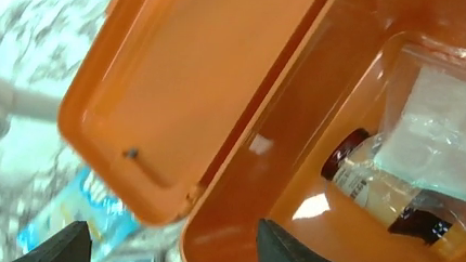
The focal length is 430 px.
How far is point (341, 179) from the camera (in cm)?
29.1
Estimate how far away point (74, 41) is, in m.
0.468
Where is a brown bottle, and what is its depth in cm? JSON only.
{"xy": [409, 210], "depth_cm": 26.0}
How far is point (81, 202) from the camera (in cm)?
42.7
